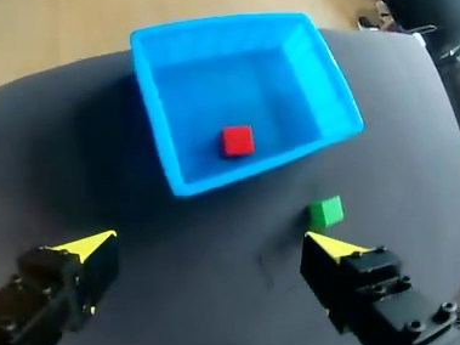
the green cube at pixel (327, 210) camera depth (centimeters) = 27
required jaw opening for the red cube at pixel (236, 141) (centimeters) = 4
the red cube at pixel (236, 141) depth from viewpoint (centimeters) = 26
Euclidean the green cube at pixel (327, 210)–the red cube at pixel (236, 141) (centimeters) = 14
